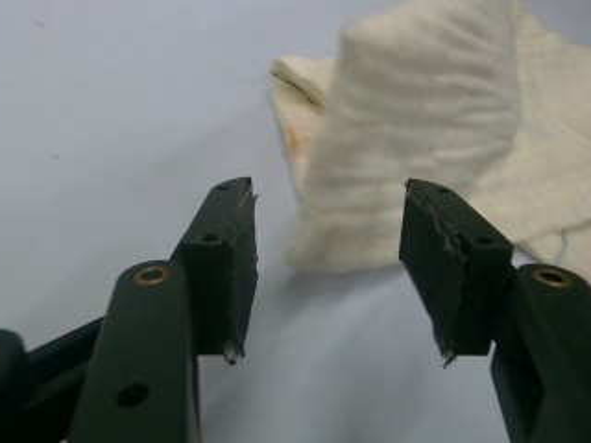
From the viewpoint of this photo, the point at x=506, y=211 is 6.6 in away.
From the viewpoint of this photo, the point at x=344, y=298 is 5.3 in away.
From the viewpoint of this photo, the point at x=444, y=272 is 3.3 in away.
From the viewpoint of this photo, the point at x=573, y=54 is 9.9 in away.
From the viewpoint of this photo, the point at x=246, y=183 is 4.1 in away.
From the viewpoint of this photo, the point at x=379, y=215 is 5.0 in away.
